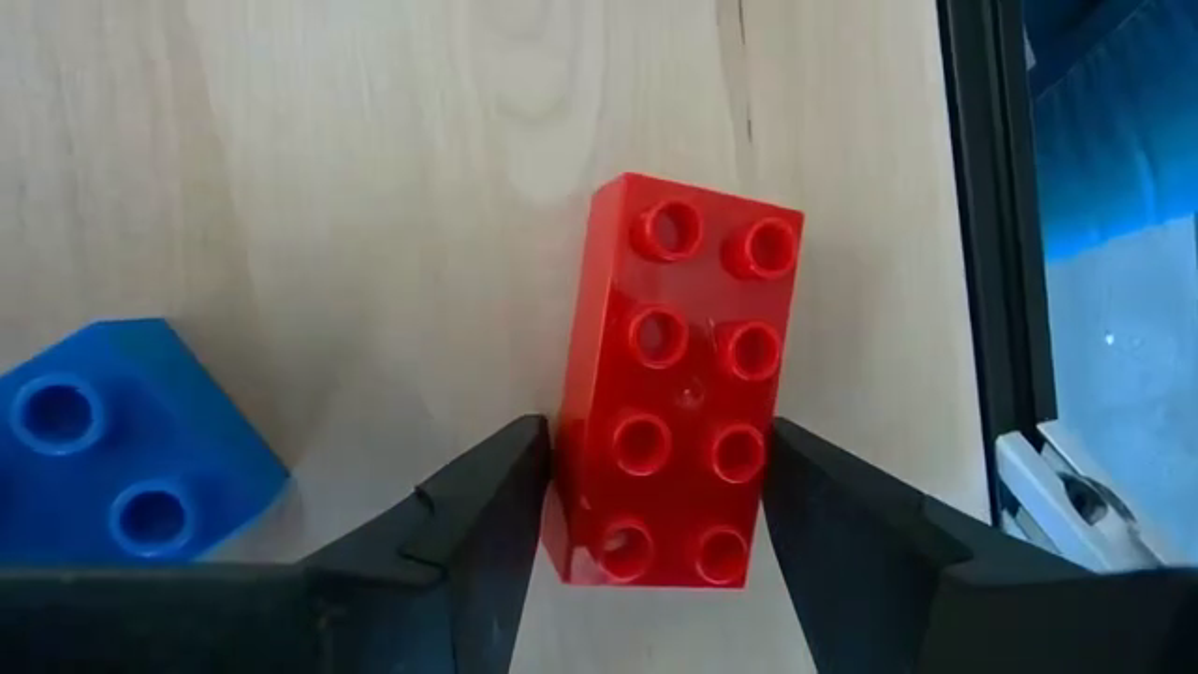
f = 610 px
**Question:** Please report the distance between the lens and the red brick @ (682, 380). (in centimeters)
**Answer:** ~9.0cm

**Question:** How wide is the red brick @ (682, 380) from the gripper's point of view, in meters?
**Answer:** ~0.033m

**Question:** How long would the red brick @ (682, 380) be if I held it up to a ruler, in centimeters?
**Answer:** ~5.9cm

